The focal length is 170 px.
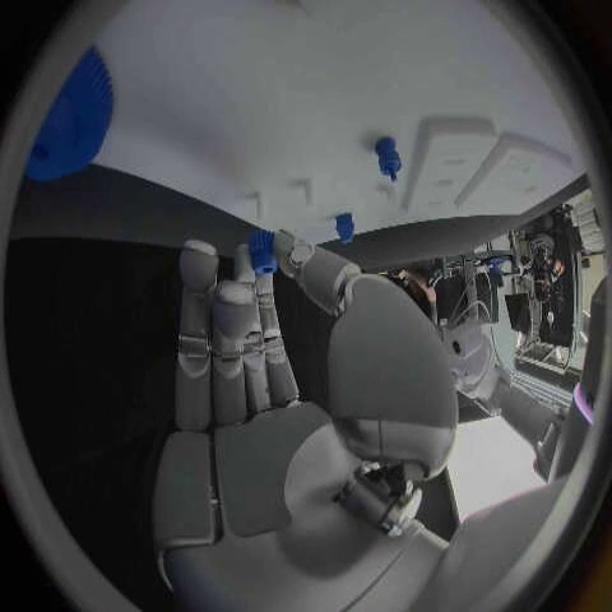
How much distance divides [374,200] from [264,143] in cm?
12.0

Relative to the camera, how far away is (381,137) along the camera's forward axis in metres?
0.079

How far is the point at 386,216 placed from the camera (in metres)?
0.188

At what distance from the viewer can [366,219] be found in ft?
0.654

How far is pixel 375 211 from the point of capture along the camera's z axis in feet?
0.575

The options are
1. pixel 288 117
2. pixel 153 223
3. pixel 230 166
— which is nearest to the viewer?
pixel 288 117

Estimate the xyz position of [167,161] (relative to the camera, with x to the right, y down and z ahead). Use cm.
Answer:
(-8.0, -6.9, 7.0)

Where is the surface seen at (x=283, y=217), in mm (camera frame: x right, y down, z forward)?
(-19, -76, 176)

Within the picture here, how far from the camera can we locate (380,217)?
0.630 feet

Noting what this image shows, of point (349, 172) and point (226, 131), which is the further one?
point (349, 172)

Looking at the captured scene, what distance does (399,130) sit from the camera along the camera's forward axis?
7.2 cm

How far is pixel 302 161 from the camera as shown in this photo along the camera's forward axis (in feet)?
0.328

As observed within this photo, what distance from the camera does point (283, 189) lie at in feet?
0.419

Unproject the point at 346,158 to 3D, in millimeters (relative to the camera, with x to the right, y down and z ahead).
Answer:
(31, -80, 99)

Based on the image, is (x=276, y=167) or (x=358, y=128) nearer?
(x=358, y=128)

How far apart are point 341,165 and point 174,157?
4.31 inches

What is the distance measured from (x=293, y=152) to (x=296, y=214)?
0.271ft

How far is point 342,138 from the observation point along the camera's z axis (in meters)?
0.082

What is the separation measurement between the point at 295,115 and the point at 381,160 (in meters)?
0.056

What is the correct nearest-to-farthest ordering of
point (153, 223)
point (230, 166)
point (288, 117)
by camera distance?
point (288, 117), point (230, 166), point (153, 223)

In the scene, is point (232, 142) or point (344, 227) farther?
point (344, 227)

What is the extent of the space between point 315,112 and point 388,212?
148mm

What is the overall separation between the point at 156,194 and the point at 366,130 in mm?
159
